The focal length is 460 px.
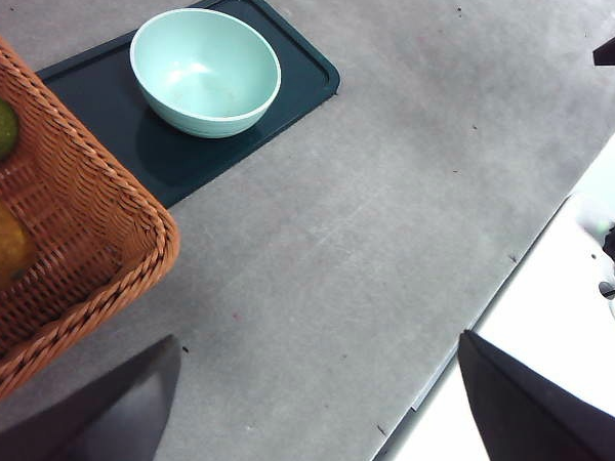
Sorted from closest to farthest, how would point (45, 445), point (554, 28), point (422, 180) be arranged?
1. point (45, 445)
2. point (422, 180)
3. point (554, 28)

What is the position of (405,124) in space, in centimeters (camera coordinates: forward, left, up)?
(50.2, -10.6, 11.5)

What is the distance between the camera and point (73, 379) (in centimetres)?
31.5

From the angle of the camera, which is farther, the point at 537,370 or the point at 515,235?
the point at 515,235

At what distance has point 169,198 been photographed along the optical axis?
0.387 m

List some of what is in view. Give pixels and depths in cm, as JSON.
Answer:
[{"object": "grey counter", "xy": [375, 223], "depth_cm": 43.4}]

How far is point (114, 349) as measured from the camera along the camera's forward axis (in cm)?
33.0

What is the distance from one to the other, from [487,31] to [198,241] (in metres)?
0.487

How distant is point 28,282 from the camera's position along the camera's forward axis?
1.070ft

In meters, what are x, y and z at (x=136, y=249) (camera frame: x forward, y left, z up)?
(0.327, 0.118, -0.013)

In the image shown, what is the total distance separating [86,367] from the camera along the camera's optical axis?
0.320 meters

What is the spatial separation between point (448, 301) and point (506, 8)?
1.541 feet

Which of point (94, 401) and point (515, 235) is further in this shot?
point (515, 235)

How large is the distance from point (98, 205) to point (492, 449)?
30.8 cm

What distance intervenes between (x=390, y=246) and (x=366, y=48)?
0.251 metres

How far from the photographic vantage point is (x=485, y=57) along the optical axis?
1.936ft

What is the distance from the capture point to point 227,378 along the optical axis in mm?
341

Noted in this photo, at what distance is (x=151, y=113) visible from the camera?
16.58 inches
